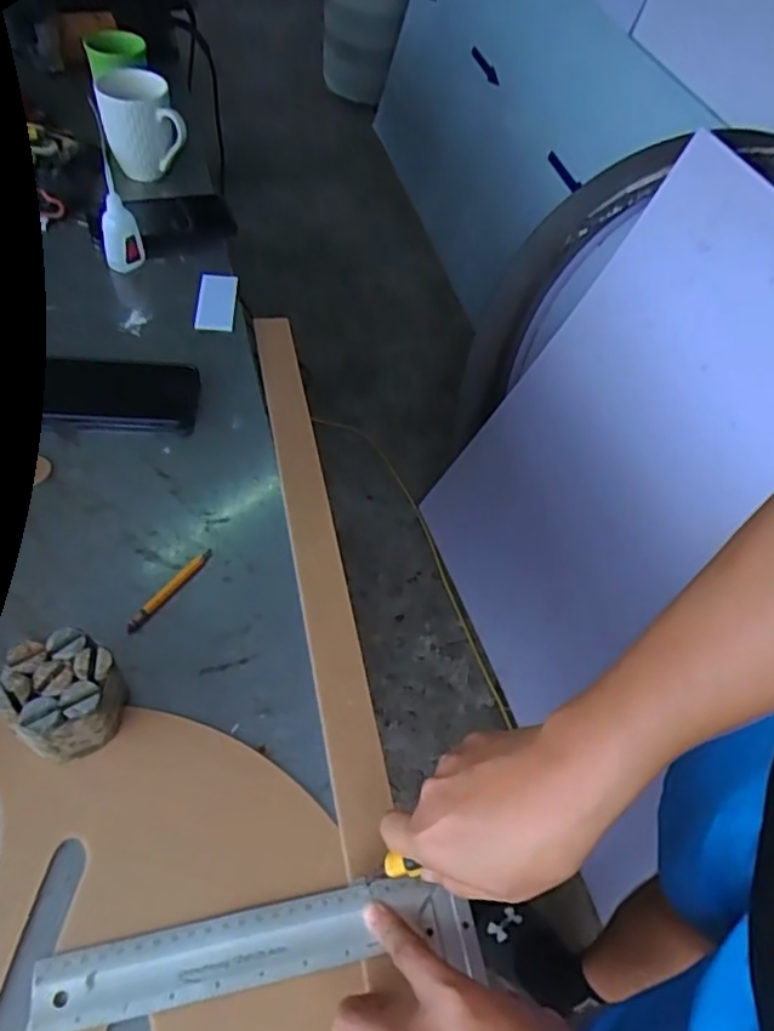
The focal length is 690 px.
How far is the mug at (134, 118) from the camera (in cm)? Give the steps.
Edges: (115, 68), (161, 178)
Actual span parallel to the image plane ≈ 14.8 cm
Span in the image = √((161 − 115)² + (178 − 68)²) = 119 px
Distance = focal length × actual span ÷ span in the image = 690 × 14.8 ÷ 119 = 85.8 cm
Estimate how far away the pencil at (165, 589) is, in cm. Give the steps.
Edges: (127, 630), (210, 550)
Actual span parallel to the image plane ≈ 9.3 cm
Span in the image = √((210 − 127)² + (630 − 550)²) = 115 px
Distance = focal length × actual span ÷ span in the image = 690 × 9.3 ÷ 115 = 55.8 cm
